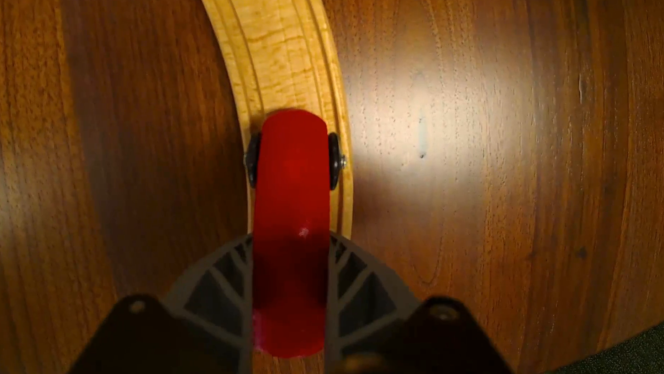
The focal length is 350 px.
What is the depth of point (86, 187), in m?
0.143
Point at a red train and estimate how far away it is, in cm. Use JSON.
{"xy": [290, 180], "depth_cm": 10.6}
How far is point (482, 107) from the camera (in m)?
0.136
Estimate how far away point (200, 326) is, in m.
0.072
